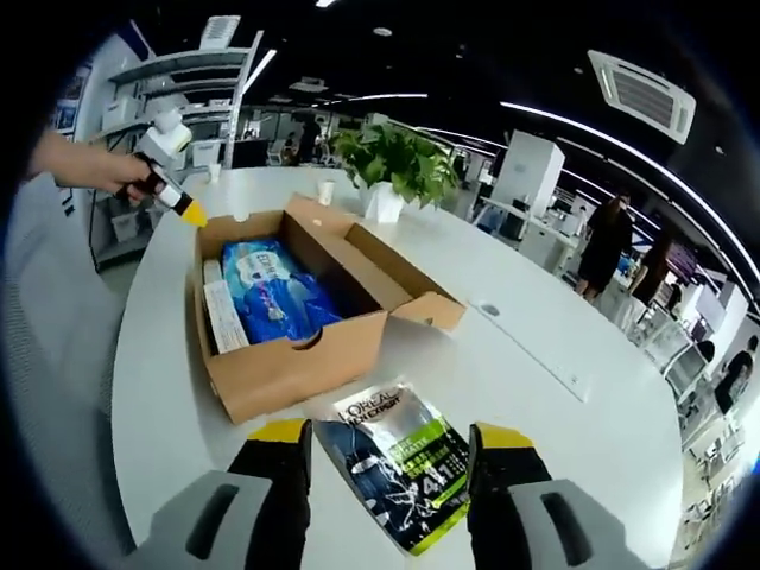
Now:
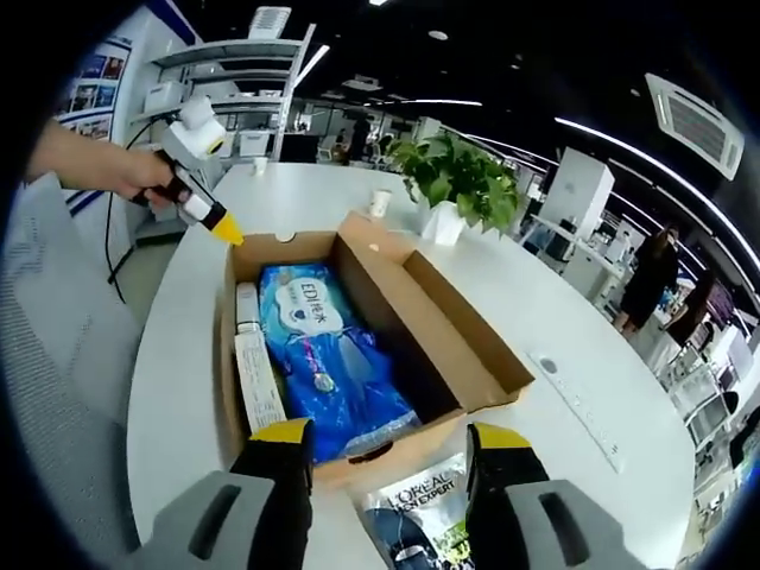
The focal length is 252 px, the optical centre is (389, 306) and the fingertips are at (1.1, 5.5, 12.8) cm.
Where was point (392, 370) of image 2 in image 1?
[330, 297]
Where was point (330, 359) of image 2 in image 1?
[281, 296]
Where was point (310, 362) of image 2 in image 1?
[264, 300]
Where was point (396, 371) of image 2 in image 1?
[335, 300]
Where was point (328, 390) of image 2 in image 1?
[279, 318]
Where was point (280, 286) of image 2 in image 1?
[240, 258]
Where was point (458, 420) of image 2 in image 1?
[382, 323]
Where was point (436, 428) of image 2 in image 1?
[357, 320]
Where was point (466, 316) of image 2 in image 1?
[398, 266]
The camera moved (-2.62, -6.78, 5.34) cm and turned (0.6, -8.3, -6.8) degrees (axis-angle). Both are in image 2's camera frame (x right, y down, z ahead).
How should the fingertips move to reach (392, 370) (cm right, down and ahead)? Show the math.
Same point in image 1: (330, 297)
Lens distortion: small
Without the rotation = (330, 297) rotated by (-0.6, 8.3, 6.8) degrees = (369, 295)
Shift in y = 295 − 370 = -75 px
Pixels from centre = 295 − 306 = -11 px
Depth = (focal length × move down − pixels from centre × move ahead) ÷ shift = (252 × (-6.78) − (-11) × 5.34) ÷ (-75) = (-1708.56 − (-58.74)) ÷ (-75) = -1649.82 ÷ (-75) = 22.0 cm
Right of the camera = (x − centre x) × depth ÷ focal length = (392 − 389) × 22.0 ÷ 252 = 0.3 cm
Down from the camera = (y − centre y) × depth ÷ focal length = (370 − 306) × 22.0 ÷ 252 = 5.6 cm
From the fingertips = (right, down, depth) − fingertips = (0.3, 5.6, 22.0) − (1.1, 5.5, 12.8) = (-0.8, 0.1, 9.2) cm
Between the fingers? no
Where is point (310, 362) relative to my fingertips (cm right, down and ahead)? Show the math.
Same point in image 1: (264, 300)
Lens distortion: too large to triangulate
Estimated depth ≈ 21.2 cm
Right of the camera ≈ -7.0 cm
Down from the camera ≈ 5.0 cm
From the fingertips = (right, down, depth) − fingertips = (-7.0, 5.0, 21.2) − (1.1, 5.5, 12.8) = (-8.1, -0.5, 8.4) cm
Between the fingers? no
